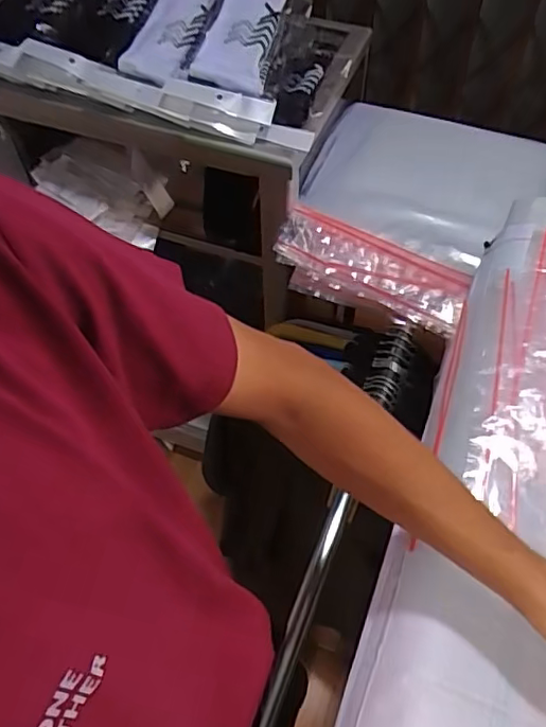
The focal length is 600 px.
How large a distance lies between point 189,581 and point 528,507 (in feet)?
0.958

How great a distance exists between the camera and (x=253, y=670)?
43.3cm

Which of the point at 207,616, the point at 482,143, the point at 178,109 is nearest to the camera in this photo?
the point at 207,616

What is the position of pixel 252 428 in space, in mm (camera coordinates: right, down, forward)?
(-35, 116, 1077)

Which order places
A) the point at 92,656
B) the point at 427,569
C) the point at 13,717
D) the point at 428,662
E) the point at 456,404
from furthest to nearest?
the point at 456,404 > the point at 427,569 > the point at 428,662 > the point at 92,656 > the point at 13,717

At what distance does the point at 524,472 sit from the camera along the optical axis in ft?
1.653

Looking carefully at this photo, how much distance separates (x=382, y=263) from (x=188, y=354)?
492 millimetres

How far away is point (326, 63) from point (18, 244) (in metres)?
0.713

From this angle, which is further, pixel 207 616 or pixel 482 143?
pixel 482 143

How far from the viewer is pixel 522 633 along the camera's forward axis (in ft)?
1.443

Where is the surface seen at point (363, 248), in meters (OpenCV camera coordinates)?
(0.120, -0.153, 0.790)

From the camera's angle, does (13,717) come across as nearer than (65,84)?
Yes

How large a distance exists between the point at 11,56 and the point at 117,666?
809 mm

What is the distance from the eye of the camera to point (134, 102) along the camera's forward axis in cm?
77.5

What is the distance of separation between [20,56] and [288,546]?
859mm

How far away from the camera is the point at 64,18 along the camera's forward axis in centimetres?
81.0

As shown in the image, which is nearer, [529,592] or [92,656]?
[92,656]

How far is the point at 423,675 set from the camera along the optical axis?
0.426m

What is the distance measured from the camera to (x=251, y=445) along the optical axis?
108.5cm

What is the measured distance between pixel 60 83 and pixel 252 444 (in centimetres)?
63.9

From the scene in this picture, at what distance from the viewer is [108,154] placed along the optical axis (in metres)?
0.944

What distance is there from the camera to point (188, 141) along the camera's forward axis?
2.578 ft

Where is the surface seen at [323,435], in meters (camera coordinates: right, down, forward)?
(0.037, 0.051, 0.427)
